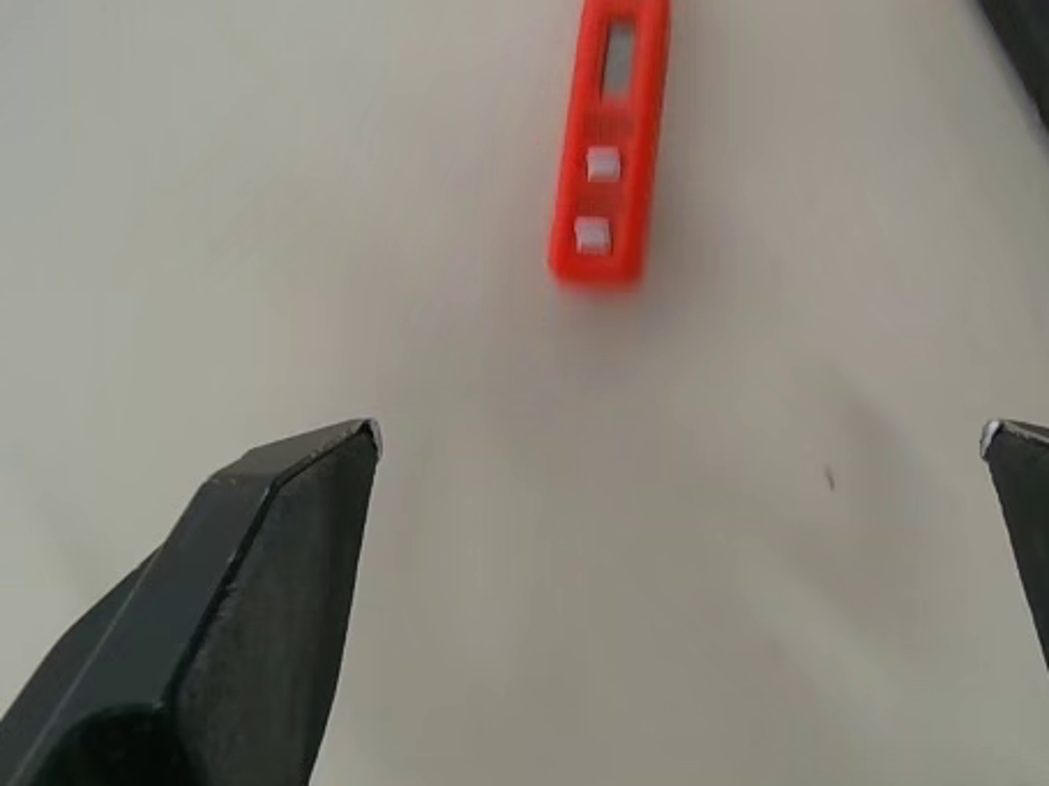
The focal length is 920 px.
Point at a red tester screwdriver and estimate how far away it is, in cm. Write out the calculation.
Location: (605, 190)
Opposite edges: (575, 63), (664, 74)
Apparent size = √((664 - 575)² + (74 - 63)²) = 90 px
True size ≈ 1.7 cm
Depth = focal length × true size / apparent size = 920 × 1.7 / 90 = 17.4 cm
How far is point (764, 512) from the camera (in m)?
0.157
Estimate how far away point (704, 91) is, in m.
0.177
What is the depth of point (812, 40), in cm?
17.7
